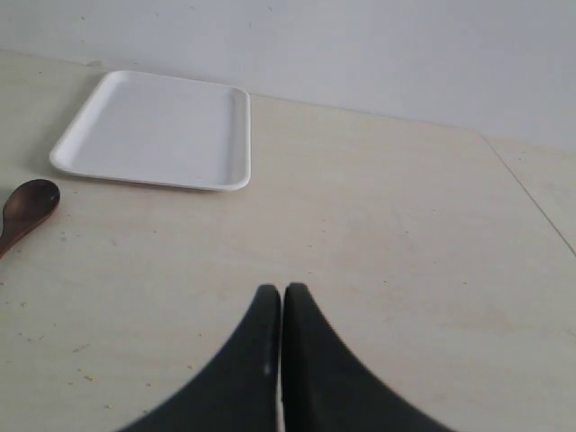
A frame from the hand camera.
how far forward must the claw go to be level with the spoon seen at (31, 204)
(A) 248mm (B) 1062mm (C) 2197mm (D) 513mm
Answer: A
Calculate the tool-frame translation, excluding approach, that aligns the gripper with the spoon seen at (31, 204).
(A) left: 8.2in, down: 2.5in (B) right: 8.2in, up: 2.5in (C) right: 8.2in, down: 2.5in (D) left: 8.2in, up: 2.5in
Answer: A
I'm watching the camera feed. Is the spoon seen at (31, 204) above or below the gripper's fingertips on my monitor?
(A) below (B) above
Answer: B
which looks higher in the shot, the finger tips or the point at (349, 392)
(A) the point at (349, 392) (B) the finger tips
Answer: B
